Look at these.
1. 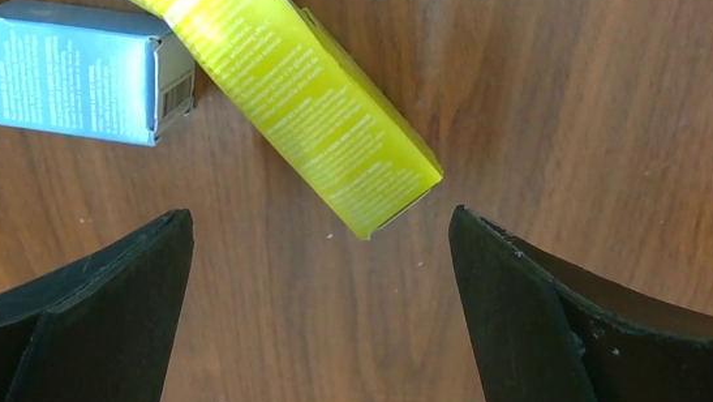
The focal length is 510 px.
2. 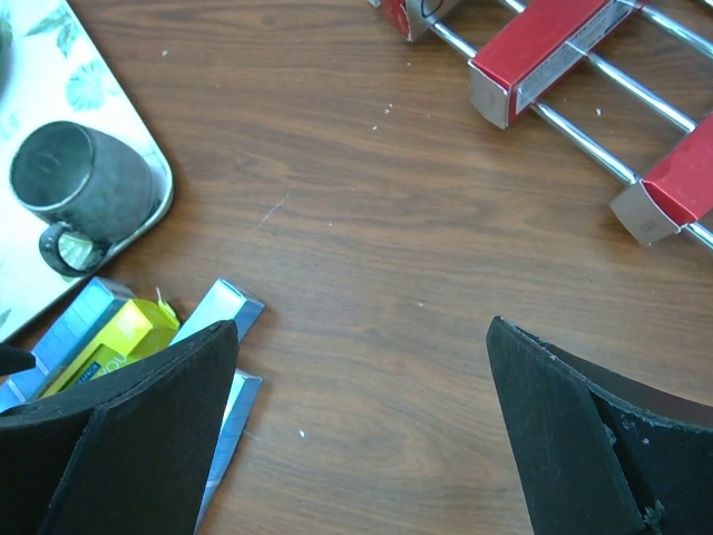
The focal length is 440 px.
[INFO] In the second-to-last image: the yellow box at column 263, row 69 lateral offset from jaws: Left by 15 millimeters.
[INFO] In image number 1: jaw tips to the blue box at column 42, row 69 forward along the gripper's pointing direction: 30 millimeters.
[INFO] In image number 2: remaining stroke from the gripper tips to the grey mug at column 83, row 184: 190 millimeters.
